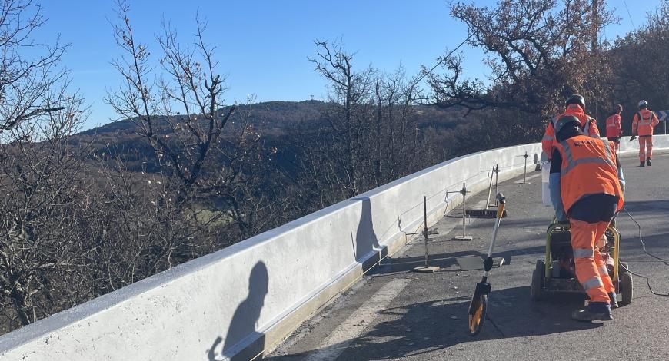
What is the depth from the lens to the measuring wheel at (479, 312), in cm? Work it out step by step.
Opposite edges: (485, 294), (471, 335)
Actual size across the line of sight ~ 32.1 cm
Size in the image = sqrt((485 - 471)**2 + (335 - 294)**2) = 43 px
Focal length ~ 640 px
Depth = focal length * actual size / size in the image = 640 * 32.1 / 43 = 477.8 cm
